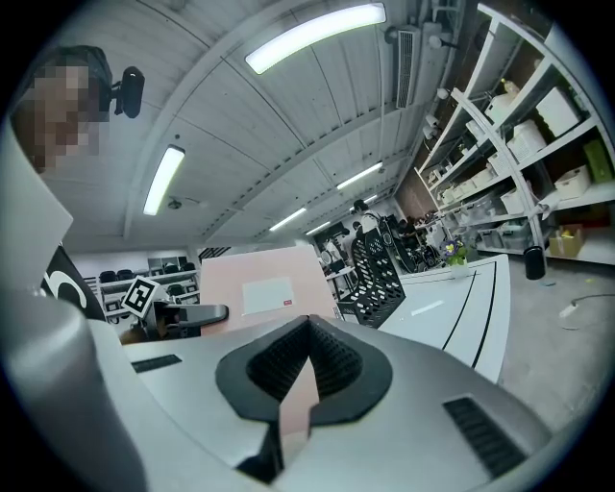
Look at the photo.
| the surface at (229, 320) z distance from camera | 0.209 m. |
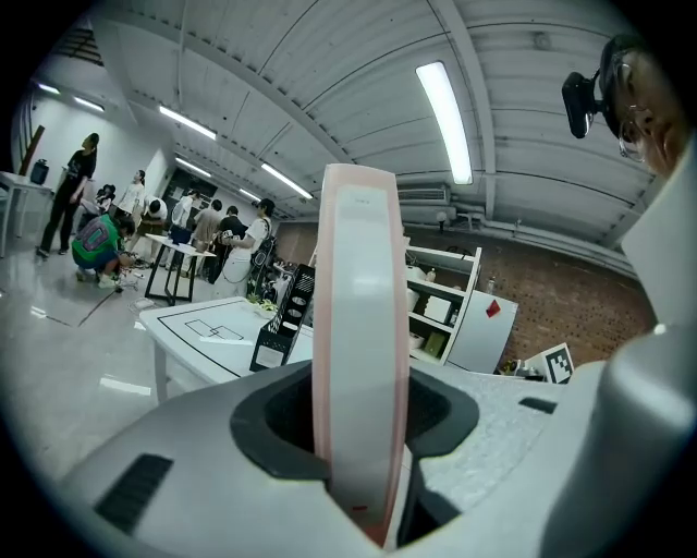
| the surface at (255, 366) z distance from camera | 0.385 m. |
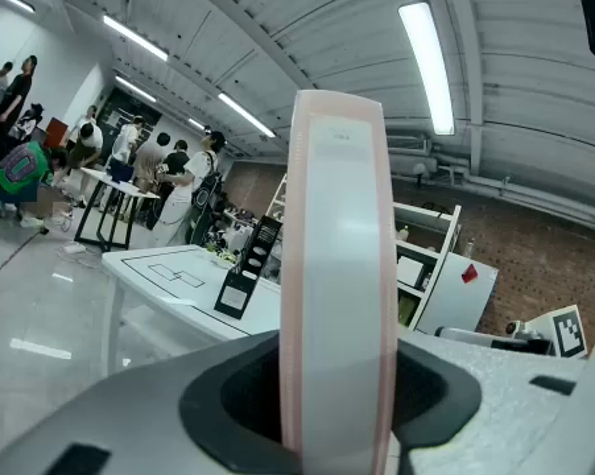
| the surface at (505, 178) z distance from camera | 1.616 m. |
